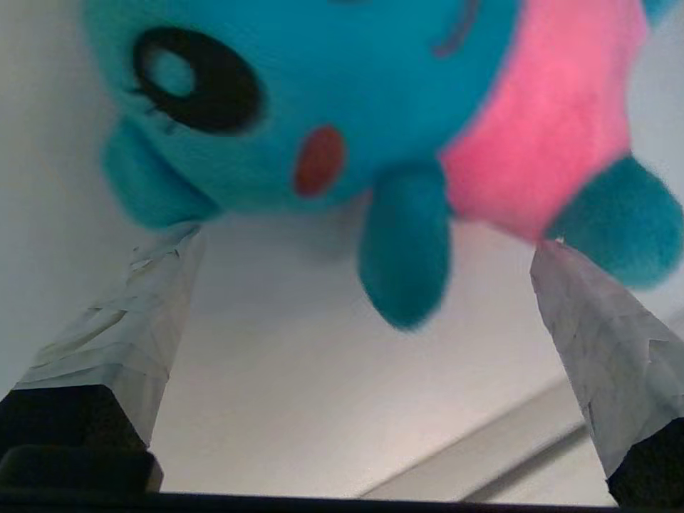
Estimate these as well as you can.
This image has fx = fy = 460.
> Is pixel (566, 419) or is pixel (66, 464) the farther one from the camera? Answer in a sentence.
I'd go with pixel (566, 419).
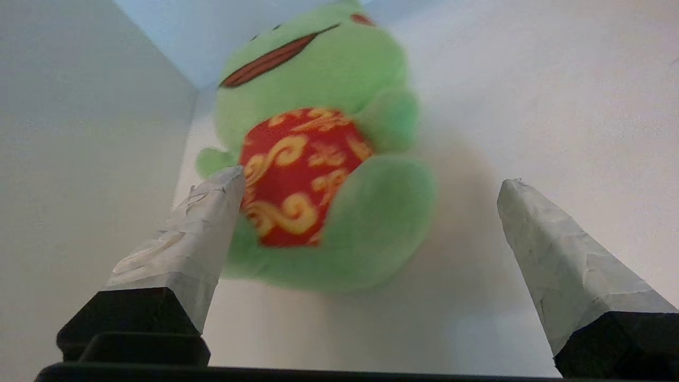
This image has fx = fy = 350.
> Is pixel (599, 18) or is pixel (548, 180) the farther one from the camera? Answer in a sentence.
I'd go with pixel (599, 18).
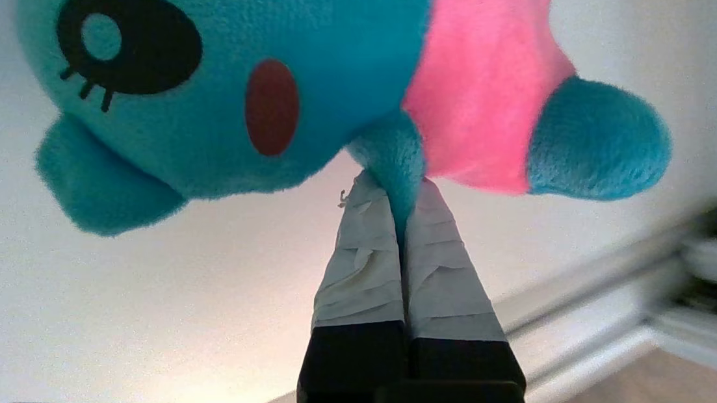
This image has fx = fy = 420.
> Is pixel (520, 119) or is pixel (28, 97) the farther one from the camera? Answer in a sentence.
I'd go with pixel (28, 97).
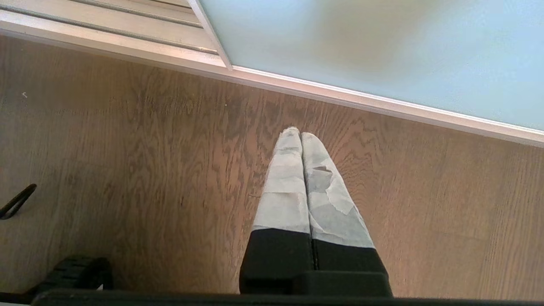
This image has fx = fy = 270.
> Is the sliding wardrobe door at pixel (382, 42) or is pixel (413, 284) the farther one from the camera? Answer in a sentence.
I'd go with pixel (413, 284).
